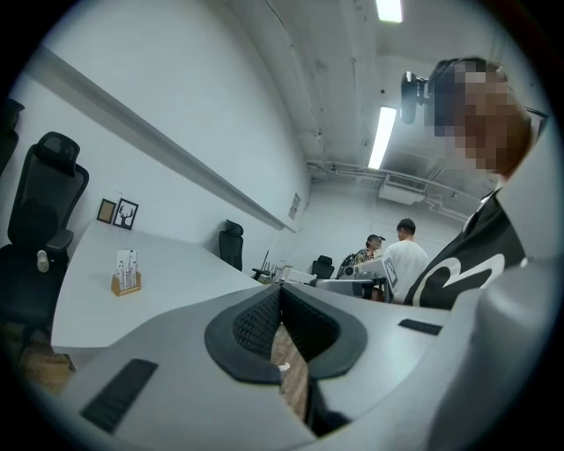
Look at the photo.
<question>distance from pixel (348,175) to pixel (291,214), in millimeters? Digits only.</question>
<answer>1560</answer>
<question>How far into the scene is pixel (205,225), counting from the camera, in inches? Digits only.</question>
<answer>50.4</answer>
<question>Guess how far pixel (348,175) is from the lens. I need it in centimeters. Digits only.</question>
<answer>267.9</answer>
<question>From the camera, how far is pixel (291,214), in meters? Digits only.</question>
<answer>2.721</answer>
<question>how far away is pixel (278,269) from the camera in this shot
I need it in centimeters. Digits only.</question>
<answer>264.3</answer>
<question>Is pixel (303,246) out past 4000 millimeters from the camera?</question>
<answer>no</answer>
